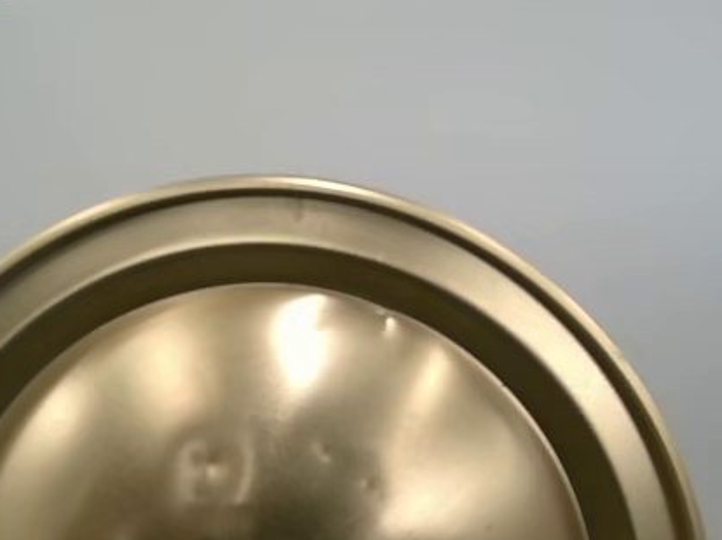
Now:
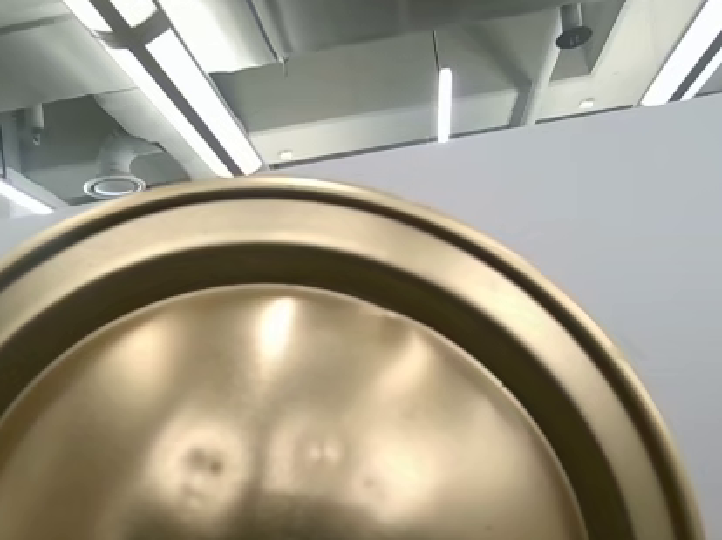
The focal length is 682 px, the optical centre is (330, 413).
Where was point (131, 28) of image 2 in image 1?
out of view
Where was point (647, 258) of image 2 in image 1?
[534, 113]
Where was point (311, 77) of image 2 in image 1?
out of view
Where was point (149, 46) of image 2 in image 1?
out of view
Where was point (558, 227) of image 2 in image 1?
[444, 74]
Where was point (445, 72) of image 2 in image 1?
out of view
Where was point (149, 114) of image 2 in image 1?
out of view
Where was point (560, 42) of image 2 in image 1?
out of view
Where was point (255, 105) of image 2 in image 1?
out of view
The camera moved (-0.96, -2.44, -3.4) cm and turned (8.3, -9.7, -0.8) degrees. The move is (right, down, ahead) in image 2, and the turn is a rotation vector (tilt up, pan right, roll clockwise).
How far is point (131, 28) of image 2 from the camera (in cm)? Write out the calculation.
Same point in image 1: out of view, so can't triangulate
Estimated depth ≈ 228.3 cm
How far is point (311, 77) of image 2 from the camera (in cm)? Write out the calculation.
Same point in image 1: out of view, so can't triangulate
Estimated depth ≈ 324.5 cm
